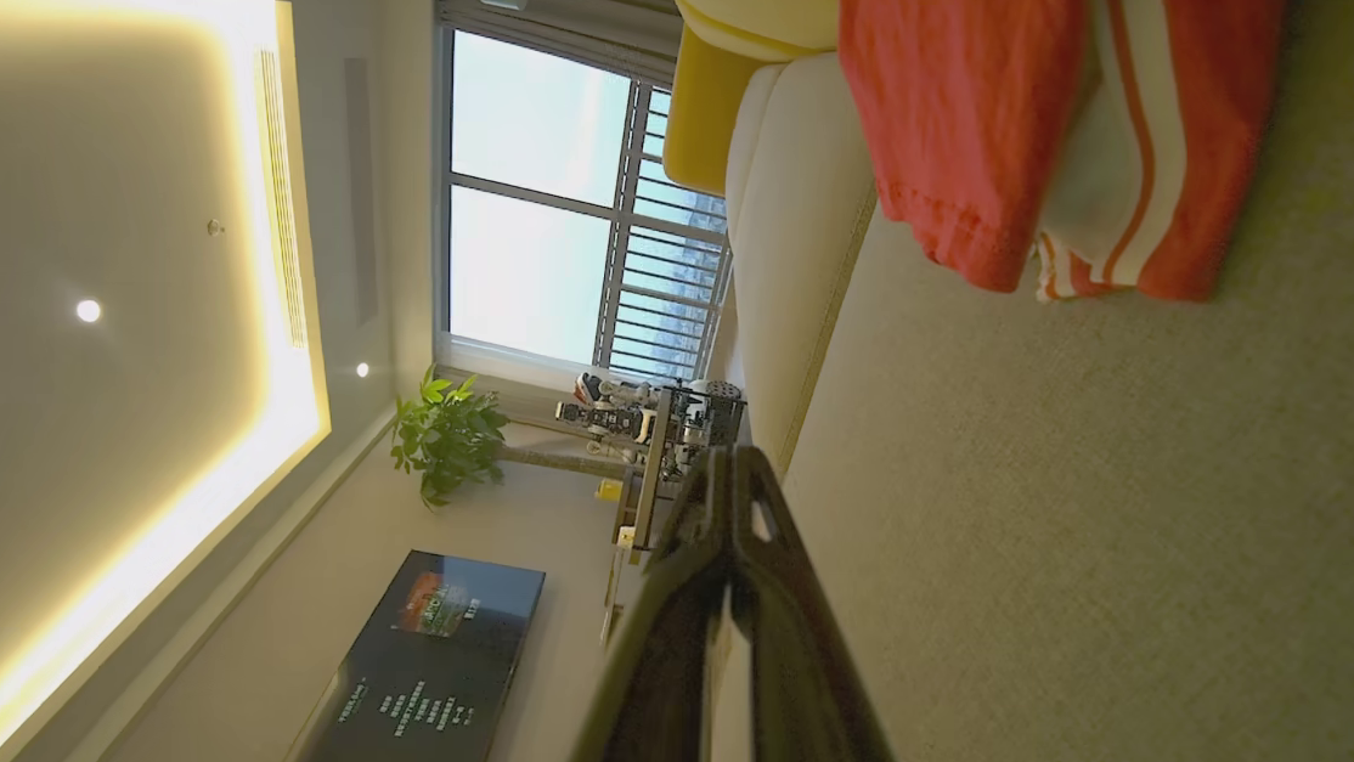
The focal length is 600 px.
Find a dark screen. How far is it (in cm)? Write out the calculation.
Location: (417, 670)
Endpoints: (345, 656), (502, 708)
Apparent size = √((502 − 345)² + (708 − 656)²) = 165 px
True size ≈ 73.2 cm
Distance = focal length × true size ÷ apparent size = 600 × 73.2 ÷ 165 = 266.2 cm
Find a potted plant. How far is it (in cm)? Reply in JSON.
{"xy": [449, 436], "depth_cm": 364.7}
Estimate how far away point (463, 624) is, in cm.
284.1
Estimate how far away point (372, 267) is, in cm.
377.2
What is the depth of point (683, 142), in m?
2.794
